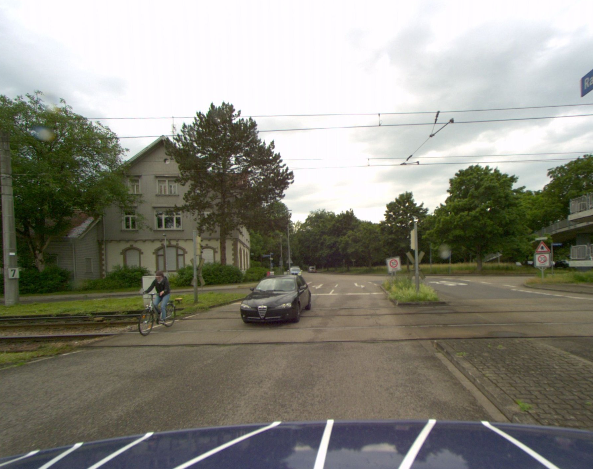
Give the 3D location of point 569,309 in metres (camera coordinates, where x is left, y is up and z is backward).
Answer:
(-8.04, -2.16, -7.76)

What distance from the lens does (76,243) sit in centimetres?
2894

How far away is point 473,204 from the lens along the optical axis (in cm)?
3405

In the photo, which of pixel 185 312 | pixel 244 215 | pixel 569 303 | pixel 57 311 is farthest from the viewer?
pixel 244 215

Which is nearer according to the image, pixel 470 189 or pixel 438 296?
pixel 438 296

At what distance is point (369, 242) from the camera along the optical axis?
53456 mm

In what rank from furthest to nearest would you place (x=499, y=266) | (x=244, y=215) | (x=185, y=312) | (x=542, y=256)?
(x=499, y=266) → (x=244, y=215) → (x=542, y=256) → (x=185, y=312)

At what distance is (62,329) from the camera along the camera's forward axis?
35.9 ft

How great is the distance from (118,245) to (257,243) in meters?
28.5

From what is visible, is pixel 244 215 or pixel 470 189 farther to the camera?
pixel 470 189

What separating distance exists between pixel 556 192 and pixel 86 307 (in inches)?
2023

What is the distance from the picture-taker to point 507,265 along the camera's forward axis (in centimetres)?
3473

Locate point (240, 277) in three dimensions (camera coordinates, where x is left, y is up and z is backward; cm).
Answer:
(520, -428, -3004)

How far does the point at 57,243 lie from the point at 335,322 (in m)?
29.0

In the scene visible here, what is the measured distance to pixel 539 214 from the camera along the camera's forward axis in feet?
143

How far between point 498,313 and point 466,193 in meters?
33.7

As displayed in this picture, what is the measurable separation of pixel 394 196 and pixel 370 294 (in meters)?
36.4

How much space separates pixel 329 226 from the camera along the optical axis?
66215 millimetres

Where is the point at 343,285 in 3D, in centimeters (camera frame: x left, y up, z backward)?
(-340, -353, -2028)

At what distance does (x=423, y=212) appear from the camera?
136ft

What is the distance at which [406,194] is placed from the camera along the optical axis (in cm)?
4380

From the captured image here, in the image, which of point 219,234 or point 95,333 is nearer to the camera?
point 95,333

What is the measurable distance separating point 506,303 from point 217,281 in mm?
23747
